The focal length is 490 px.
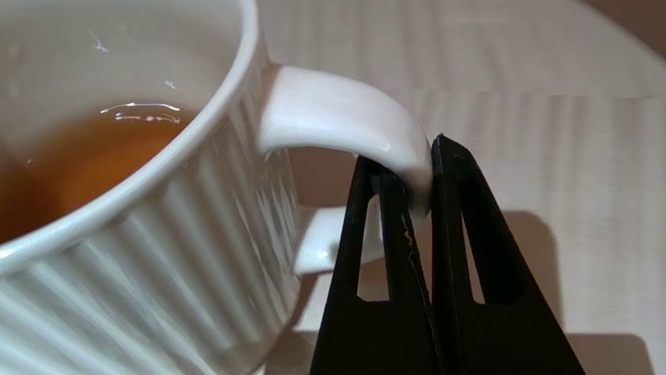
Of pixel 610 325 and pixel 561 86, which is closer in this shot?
pixel 610 325

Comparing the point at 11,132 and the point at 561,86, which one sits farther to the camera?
the point at 561,86

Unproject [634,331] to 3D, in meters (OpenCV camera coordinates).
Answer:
(0.092, 0.044, 0.143)

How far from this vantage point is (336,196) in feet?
0.572

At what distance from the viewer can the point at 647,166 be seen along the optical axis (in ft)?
0.545

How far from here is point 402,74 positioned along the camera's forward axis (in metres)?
0.194

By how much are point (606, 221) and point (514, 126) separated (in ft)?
0.153

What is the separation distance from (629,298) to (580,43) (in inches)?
4.15

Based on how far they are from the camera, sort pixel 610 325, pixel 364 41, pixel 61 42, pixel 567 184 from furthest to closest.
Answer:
pixel 364 41 → pixel 567 184 → pixel 610 325 → pixel 61 42

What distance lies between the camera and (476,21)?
0.203 meters

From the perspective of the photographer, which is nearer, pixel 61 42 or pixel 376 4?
pixel 61 42

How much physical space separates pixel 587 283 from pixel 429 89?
90mm

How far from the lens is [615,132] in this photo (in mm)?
173

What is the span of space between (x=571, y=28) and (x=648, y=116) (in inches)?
1.96

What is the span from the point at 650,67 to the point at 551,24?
1.70 inches

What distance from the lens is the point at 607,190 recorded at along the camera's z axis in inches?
6.45

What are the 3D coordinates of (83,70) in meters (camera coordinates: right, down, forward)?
(-0.064, -0.030, 0.131)

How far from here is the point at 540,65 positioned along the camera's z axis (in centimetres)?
19.0

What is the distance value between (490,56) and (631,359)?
0.395 feet

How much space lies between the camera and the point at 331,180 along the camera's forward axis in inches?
6.95

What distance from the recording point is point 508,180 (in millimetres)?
170

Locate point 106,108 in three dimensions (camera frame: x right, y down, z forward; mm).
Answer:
(-61, -22, 140)

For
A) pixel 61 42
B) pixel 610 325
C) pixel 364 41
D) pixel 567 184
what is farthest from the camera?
pixel 364 41
